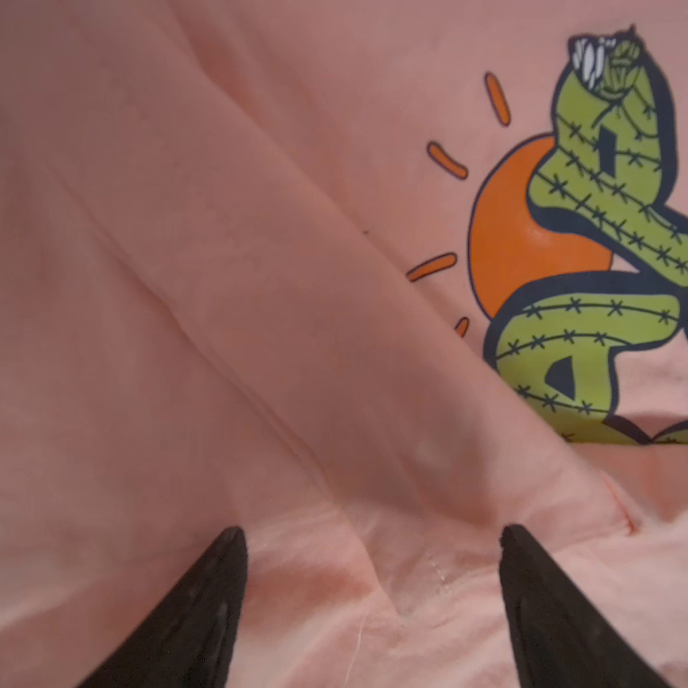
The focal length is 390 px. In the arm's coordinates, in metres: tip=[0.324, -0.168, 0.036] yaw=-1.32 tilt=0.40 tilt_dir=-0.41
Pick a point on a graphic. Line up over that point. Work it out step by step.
Graphic: at (571, 204)
Spot straight below the gripper: (356, 510)
Offset right in the picture: about 0.067 m
Offset up in the picture: about 0.083 m
Picture right, in the arm's axes = (cos(yaw), sin(yaw)) = (cos(-1.32), sin(-1.32)) = (0.248, -0.969)
Picture up, in the arm's axes = (-sin(yaw), cos(yaw)) = (0.969, 0.248)
Move = offset right * picture right + offset up * picture up = 0.067 * (0.248, -0.969) + 0.083 * (0.969, 0.248) = (0.097, -0.044) m
Goal = tip + move = (0.324, -0.168) + (0.097, -0.044) = (0.421, -0.212) m
Distance to move = sqrt(0.097^2 + (-0.044)^2) = 0.107 m
Lined up to begin with (within 0.02 m)? 0.107 >= 0.02, so no
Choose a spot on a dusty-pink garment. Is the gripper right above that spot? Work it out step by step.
Dusty-pink garment: at (151, 194)
Spot straight below the gripper: (356, 510)
Offset right in the picture: about -0.047 m
Offset up in the picture: about 0.080 m
Picture right, in the arm's axes = (cos(yaw), sin(yaw)) = (cos(-1.32), sin(-1.32)) = (0.248, -0.969)
Picture up, in the arm's axes = (-sin(yaw), cos(yaw)) = (0.969, 0.248)
Move = offset right * picture right + offset up * picture up = -0.047 * (0.248, -0.969) + 0.080 * (0.969, 0.248) = (0.066, 0.065) m
Goal = tip + move = (0.324, -0.168) + (0.066, 0.065) = (0.390, -0.103) m
Distance to move = sqrt(0.066^2 + 0.065^2) = 0.093 m
Lined up (within 0.02 m)? 0.093 >= 0.02, so no
